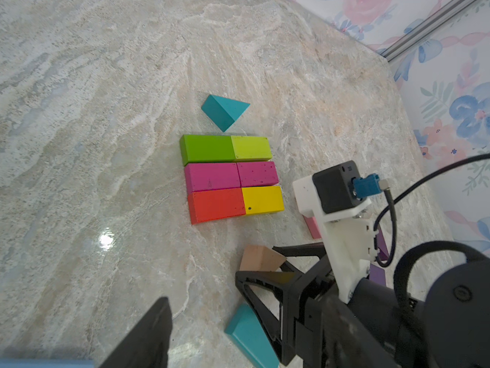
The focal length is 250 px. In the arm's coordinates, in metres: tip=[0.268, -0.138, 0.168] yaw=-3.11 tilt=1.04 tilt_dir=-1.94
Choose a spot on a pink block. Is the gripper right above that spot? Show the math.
Pink block: at (206, 175)
Spot straight below the gripper: (149, 300)
Gap right in the image ~ 0.038 m
Gap up in the image ~ 0.112 m
Image right, in the arm's axes = (cos(yaw), sin(yaw)) = (cos(-3.11), sin(-3.11)) = (-1.000, -0.032)
Image up, in the arm's axes = (-sin(yaw), cos(yaw)) = (0.032, -1.000)
Move = gap right * image right + gap up * image up = 0.038 * (-1.000, -0.032) + 0.112 * (0.032, -1.000) = (-0.034, -0.113) m
Goal = tip + move = (0.268, -0.138) + (-0.034, -0.113) = (0.234, -0.251) m
Length of the move = sqrt((-0.034)**2 + (-0.113)**2) = 0.118 m
Lined up (within 0.02 m)? 0.118 >= 0.02, so no
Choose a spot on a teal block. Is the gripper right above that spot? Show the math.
Teal block: at (223, 110)
Spot straight below the gripper: (149, 300)
Gap right in the image ~ 0.048 m
Gap up in the image ~ 0.188 m
Image right, in the arm's axes = (cos(yaw), sin(yaw)) = (cos(-3.11), sin(-3.11)) = (-1.000, -0.032)
Image up, in the arm's axes = (-sin(yaw), cos(yaw)) = (0.032, -1.000)
Move = gap right * image right + gap up * image up = 0.048 * (-1.000, -0.032) + 0.188 * (0.032, -1.000) = (-0.042, -0.190) m
Goal = tip + move = (0.268, -0.138) + (-0.042, -0.190) = (0.226, -0.328) m
Length of the move = sqrt((-0.042)**2 + (-0.190)**2) = 0.195 m
Lined up (within 0.02 m)? 0.195 >= 0.02, so no
